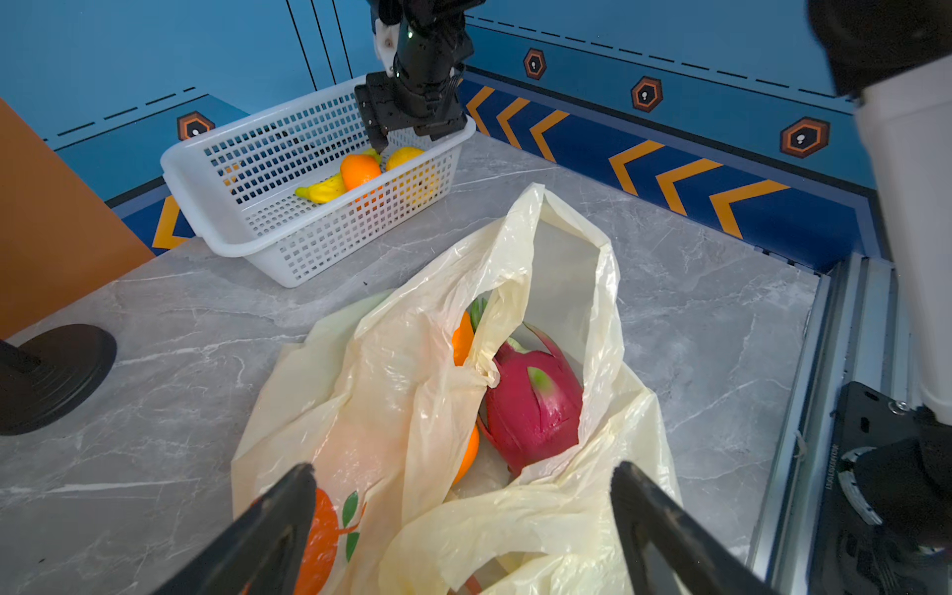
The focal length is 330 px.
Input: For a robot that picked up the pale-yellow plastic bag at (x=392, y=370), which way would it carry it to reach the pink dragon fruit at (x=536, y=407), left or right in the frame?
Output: right
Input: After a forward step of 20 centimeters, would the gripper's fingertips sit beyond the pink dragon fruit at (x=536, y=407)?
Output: yes
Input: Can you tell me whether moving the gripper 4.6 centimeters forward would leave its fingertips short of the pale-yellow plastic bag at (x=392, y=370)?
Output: yes
